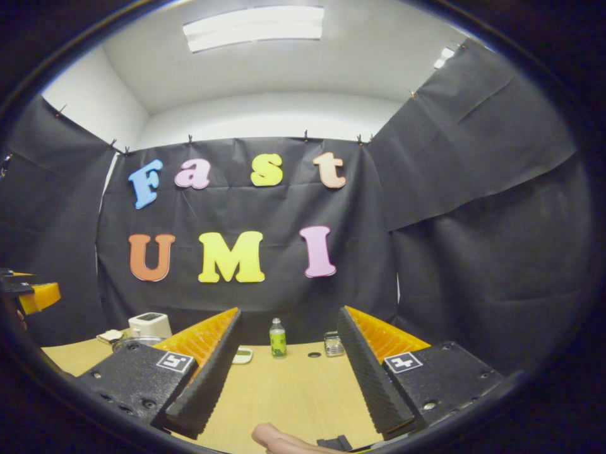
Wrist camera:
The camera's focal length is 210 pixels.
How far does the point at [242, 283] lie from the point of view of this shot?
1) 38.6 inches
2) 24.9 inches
1
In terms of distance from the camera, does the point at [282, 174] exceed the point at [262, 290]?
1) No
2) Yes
2
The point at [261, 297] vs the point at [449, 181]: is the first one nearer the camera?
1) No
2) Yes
1
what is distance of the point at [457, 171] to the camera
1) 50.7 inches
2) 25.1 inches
2
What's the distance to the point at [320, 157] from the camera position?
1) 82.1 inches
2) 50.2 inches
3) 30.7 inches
2
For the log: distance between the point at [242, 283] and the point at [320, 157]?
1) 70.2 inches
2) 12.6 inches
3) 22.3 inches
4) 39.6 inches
4
